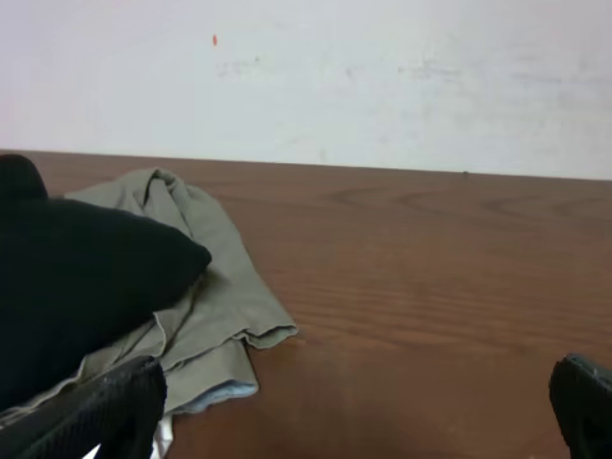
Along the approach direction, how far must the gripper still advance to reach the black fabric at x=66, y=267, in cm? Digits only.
13.4

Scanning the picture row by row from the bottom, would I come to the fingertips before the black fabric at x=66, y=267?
yes

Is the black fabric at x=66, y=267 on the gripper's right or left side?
left

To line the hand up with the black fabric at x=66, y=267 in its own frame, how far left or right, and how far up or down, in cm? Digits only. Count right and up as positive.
[-17.0, -5.2]

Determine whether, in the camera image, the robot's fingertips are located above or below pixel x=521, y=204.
below

